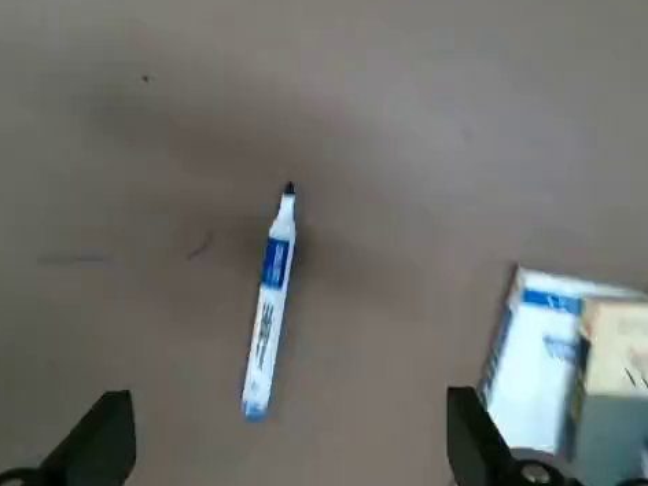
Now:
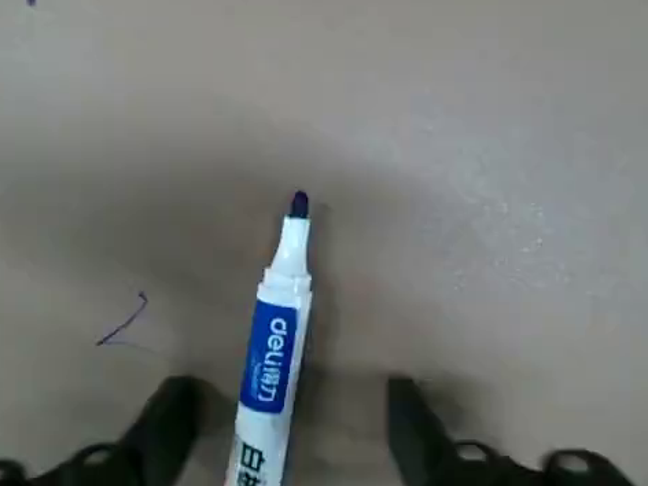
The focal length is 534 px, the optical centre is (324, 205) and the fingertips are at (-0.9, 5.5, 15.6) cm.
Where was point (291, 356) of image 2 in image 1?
[286, 262]
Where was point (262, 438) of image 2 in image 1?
[272, 299]
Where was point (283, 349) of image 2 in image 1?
[281, 259]
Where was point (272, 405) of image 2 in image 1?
[277, 285]
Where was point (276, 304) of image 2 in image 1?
[278, 239]
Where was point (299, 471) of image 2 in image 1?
[291, 311]
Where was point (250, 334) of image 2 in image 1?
[265, 253]
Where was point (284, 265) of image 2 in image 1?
[283, 219]
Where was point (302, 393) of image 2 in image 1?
[292, 277]
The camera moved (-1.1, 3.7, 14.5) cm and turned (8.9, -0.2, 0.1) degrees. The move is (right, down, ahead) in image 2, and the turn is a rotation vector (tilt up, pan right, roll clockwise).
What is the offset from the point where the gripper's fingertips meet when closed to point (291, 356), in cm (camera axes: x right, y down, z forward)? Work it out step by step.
Match in image 1: (286, 262)
Lens distortion: small
Corrected for the turn = (286, 262) rotated by (-8.9, 0.2, -0.1) degrees = (287, 348)
Disparity in y = 348 - 356 = -8 px, too small to triangulate
Depth by eye ~ 14.0 cm
Right of the camera = (x - centre x) * depth / focal length = (291 - 324) * 14.0 / 534 = -0.9 cm
Down from the camera = (y - centre y) * depth / focal length = (356 - 205) * 14.0 / 534 = 4.0 cm
From the fingertips = (right, down, depth) - fingertips = (-0.9, 4.0, 14.0) - (-0.9, 5.5, 15.6) = (0.0, -1.5, -1.6) cm
Between the fingers? maybe
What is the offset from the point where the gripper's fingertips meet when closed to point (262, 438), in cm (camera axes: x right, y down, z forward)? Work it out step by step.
Match in image 1: (272, 299)
Lens distortion: small
Corrected for the turn = (272, 299) rotated by (-8.9, 0.2, -0.1) degrees = (272, 388)
Disparity in y = 388 - 438 = -50 px
Pixels from centre = 388 - 205 = 183 px
Depth = (focal length * move down - pixels from centre * move ahead) / disparity = (534 * 3.7 - 183 * 14.5) / (-50) = (1975.8 - 2653.5) / (-50) = -677.7 / (-50) = 13.6 cm
Right of the camera = (x - centre x) * depth / focal length = (262 - 324) * 13.6 / 534 = -1.6 cm
Down from the camera = (y - centre y) * depth / focal length = (438 - 205) * 13.6 / 534 = 5.9 cm
From the fingertips = (right, down, depth) - fingertips = (-1.6, 5.9, 13.6) - (-0.9, 5.5, 15.6) = (-0.7, 0.4, -2.0) cm
Between the fingers? yes
